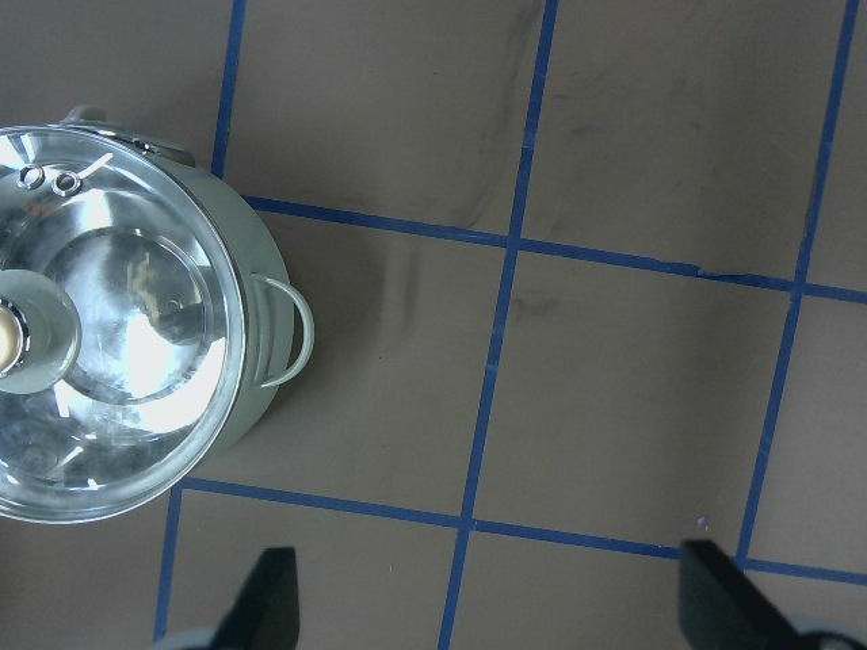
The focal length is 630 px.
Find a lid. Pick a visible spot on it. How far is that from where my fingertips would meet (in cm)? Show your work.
Where the fingertips would meet: pixel (484, 556), depth ≈ 16.0 cm
Lid: pixel (123, 339), depth ≈ 44.3 cm
Ahead = object depth − fingertip depth = 44.3 − 16.0 = 28.3 cm
Right of the fingertips ≈ -23.6 cm
Down from the fingertips ≈ -4.7 cm
Straight-line distance = √(ahead² + right² + down²) = √(28.3² + (-23.6)² + (-4.7)²) = 37.1 cm
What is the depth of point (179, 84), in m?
0.493
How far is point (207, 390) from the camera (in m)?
0.450
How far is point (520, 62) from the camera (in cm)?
49.4
